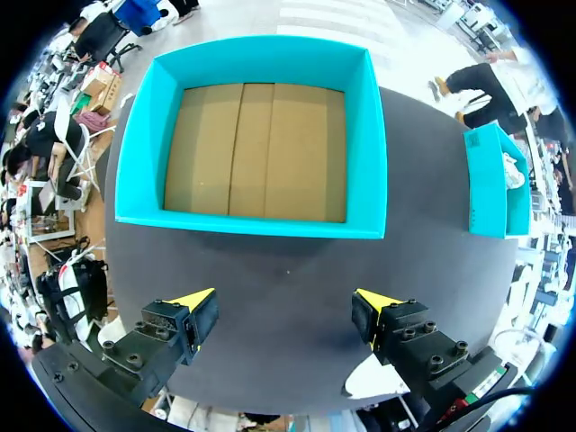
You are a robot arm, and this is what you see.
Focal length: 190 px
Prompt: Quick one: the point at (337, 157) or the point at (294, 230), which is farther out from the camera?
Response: The point at (337, 157).

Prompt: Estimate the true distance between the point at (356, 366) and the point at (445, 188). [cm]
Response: 51.2 cm.

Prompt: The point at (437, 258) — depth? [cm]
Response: 35.7 cm.

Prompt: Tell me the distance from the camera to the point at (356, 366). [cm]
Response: 37.0 cm.

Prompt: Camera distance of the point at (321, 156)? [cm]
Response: 33.3 cm.

